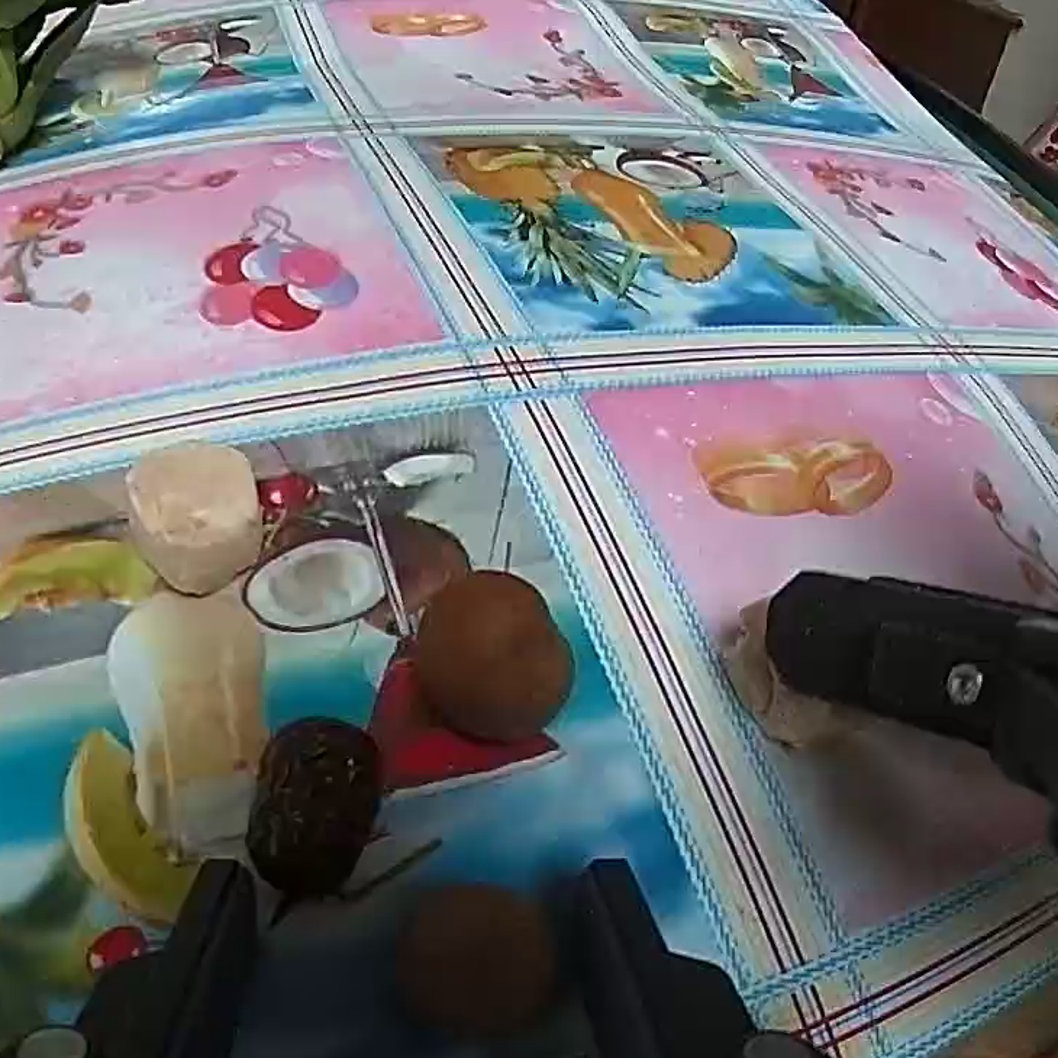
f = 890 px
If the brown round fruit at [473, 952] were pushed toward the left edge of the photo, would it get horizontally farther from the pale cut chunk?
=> No.
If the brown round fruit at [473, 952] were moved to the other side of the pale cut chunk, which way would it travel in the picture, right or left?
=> Left.
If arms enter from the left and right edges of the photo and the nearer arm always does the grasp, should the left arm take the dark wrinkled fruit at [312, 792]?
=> Yes.
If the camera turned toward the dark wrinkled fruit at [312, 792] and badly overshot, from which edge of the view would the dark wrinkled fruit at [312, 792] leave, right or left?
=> Right.
